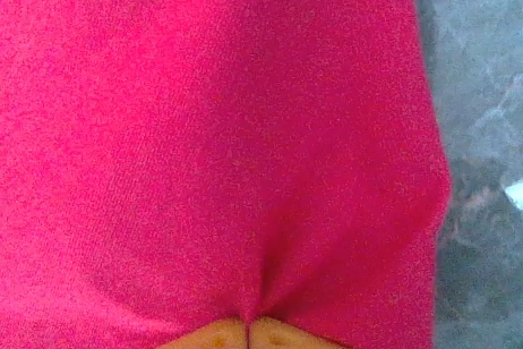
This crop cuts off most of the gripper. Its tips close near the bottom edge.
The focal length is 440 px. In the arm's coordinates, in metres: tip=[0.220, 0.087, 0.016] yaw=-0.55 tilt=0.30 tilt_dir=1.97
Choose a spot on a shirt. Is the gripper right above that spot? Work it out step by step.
Shirt: pixel (166, 108)
Going straight down, the gripper lands at: (251, 336)
Offset right in the image ≈ -0.015 m
Offset up in the image ≈ 0.048 m
Image right, in the arm's axes = (cos(yaw), sin(yaw)) = (cos(-0.55), sin(-0.55)) = (0.853, -0.523)
Image up, in the arm's axes = (-sin(yaw), cos(yaw)) = (0.523, 0.853)
Move = offset right · image right + offset up · image up = -0.015 · (0.853, -0.523) + 0.048 · (0.523, 0.853) = (0.012, 0.049) m
Goal = tip + move = (0.220, 0.087) + (0.012, 0.049) = (0.232, 0.136) m
Distance to move = √(0.012² + 0.049²) = 0.050 m
Lined up (within 0.02 m)? 0.050 ≥ 0.02, so no
